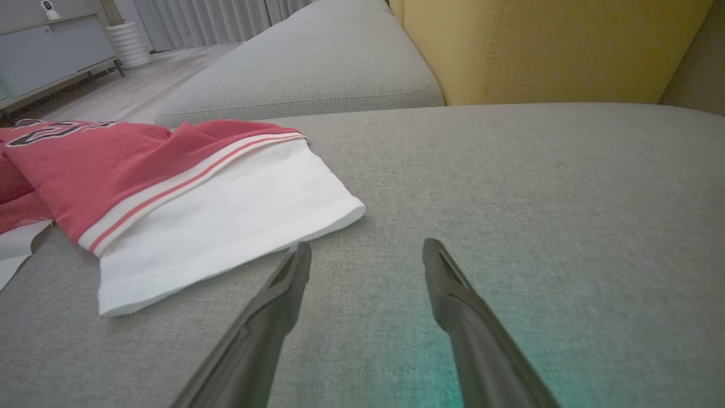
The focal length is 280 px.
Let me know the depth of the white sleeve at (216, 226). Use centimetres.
15.6 centimetres.
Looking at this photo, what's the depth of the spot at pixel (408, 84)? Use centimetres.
48.3 centimetres.
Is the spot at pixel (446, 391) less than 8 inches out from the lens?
Yes.
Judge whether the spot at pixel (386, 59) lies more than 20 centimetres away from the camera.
Yes.
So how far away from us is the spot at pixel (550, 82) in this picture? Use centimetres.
38.7 centimetres.
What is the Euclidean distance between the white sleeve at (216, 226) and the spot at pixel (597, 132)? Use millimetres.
296 millimetres.
